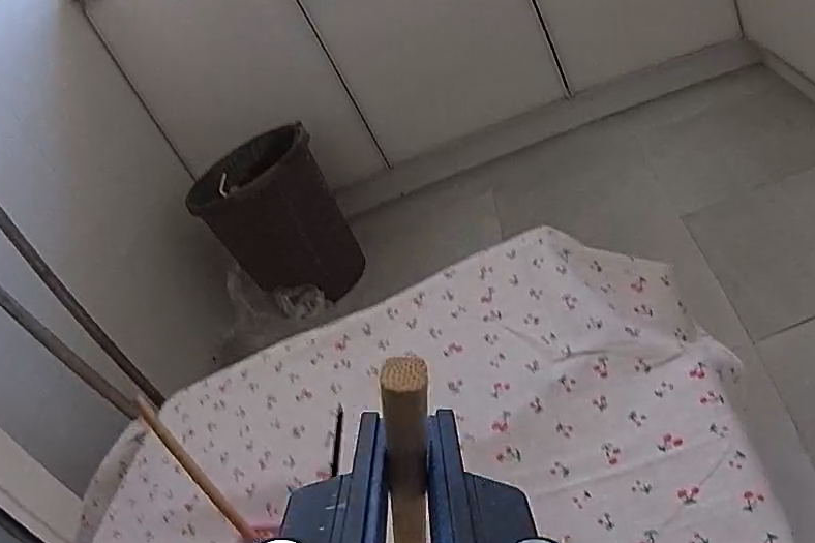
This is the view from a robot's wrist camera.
Prompt: will need to grip the dark bin at 266,204, how wide is it
Roughly is fine.
Response: 214 millimetres, roughly.

Prompt: Out of the dark bin at 266,204 and the cloth at 571,367, which one is the farther away?
Response: That's the dark bin.

Prompt: How far is the dark bin at 266,204 away from the cloth at 571,367? Roughly is fine.
Response: That's roughly 709 millimetres.

